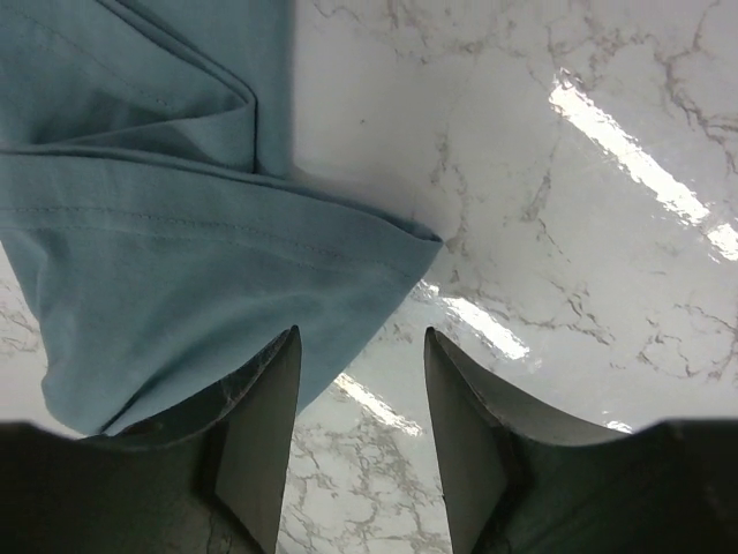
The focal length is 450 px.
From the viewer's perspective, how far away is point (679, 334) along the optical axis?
0.495 ft

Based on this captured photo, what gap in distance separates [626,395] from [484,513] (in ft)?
0.384

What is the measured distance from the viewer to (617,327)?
6.11 inches

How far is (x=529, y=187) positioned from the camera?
0.144 meters

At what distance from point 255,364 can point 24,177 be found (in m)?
0.094

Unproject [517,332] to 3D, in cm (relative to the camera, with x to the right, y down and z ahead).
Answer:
(5.5, 2.0, 16.6)

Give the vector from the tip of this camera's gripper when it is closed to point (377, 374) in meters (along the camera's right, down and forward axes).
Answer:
(0.006, 0.020, 0.040)

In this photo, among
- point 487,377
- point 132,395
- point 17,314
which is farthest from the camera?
point 17,314

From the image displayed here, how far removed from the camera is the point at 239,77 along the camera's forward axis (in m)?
0.147

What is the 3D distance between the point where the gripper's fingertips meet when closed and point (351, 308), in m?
0.023

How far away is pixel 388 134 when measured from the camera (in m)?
0.148

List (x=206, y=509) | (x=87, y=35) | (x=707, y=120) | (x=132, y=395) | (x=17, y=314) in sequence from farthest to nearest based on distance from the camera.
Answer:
(x=17, y=314) > (x=132, y=395) > (x=87, y=35) > (x=707, y=120) > (x=206, y=509)

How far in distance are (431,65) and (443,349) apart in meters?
0.085

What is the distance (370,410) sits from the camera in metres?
0.198

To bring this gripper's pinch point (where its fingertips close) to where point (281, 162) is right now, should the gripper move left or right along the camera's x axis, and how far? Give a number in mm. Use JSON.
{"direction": "left", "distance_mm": 27}

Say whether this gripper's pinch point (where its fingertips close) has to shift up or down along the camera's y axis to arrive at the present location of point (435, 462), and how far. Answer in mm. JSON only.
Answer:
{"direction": "down", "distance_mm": 62}

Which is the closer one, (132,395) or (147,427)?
(147,427)

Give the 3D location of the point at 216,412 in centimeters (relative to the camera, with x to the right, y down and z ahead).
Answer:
(-2.8, 2.5, 8.3)

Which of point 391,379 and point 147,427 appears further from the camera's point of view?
point 391,379

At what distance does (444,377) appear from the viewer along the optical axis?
4.44 inches

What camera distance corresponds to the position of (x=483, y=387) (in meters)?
0.096

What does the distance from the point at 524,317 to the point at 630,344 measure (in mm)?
37

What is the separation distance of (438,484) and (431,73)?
17.3 cm

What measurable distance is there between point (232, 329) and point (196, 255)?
0.101 ft

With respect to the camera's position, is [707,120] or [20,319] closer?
[707,120]

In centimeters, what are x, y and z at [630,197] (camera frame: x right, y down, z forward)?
(8.1, -2.5, 13.7)

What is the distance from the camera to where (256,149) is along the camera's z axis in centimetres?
15.3
